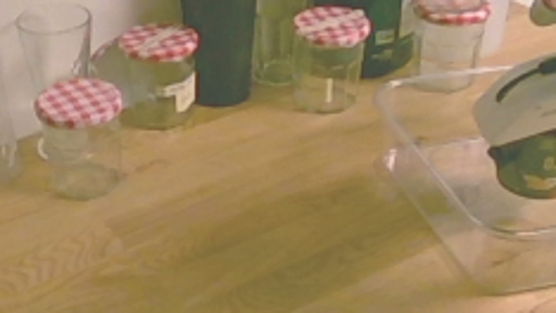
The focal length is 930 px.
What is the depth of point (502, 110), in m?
0.67
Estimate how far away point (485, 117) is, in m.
0.69
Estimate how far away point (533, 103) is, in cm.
65.0
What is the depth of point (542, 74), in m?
0.64
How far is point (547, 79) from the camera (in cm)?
65.0
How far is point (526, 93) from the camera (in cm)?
65.1
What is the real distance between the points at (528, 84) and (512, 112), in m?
0.02
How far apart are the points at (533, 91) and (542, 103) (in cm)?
1.1
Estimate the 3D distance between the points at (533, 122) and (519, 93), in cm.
4.0
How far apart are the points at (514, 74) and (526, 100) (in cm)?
2.1
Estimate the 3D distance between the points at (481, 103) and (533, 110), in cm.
4.4
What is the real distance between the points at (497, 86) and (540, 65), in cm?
4.1
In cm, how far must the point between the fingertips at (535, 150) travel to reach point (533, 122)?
15.0
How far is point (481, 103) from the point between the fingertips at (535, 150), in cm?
16.1
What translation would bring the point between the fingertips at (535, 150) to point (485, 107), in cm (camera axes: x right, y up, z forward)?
-9.2, 2.0, -13.3
